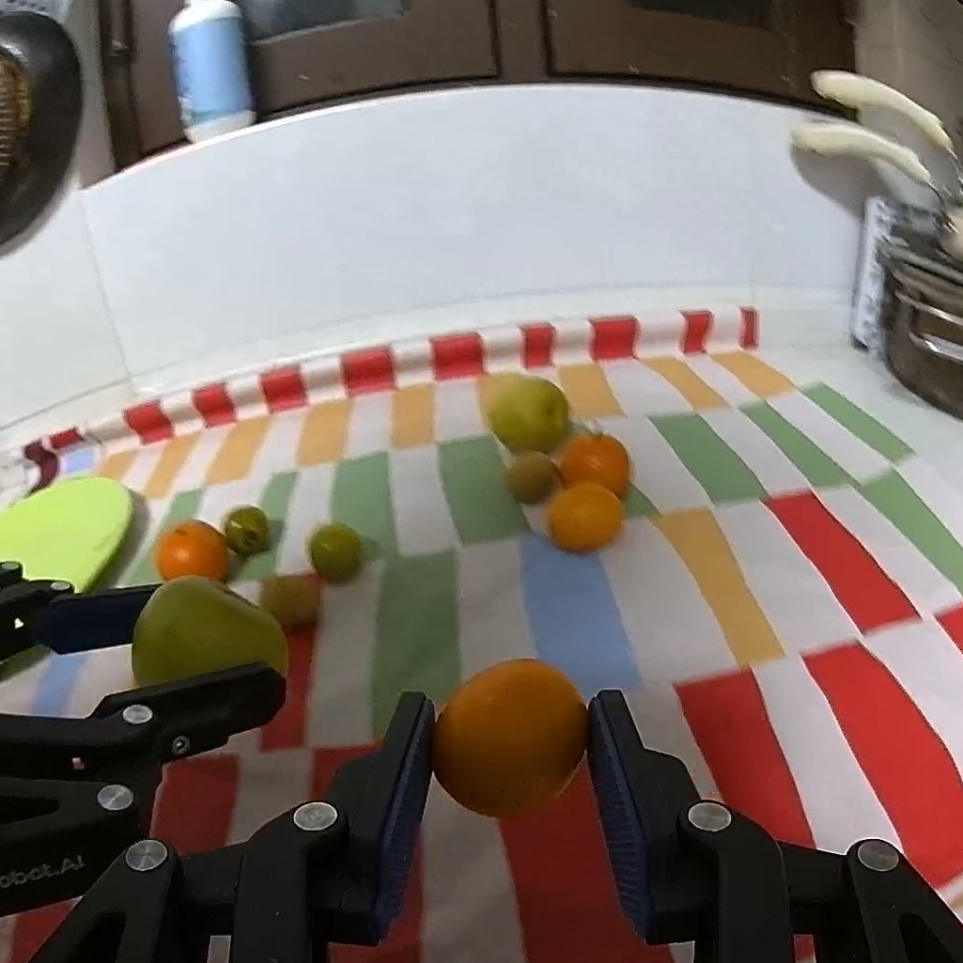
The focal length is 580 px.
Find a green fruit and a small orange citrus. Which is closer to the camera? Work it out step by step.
Green fruit: pixel (196, 628), depth: about 14.1 cm
Small orange citrus: pixel (582, 513), depth: about 27.4 cm
Depths: 14.1 < 27.4
Closer to the camera: green fruit
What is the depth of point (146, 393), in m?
0.441
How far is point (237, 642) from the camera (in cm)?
14.6
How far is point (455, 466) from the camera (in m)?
0.360
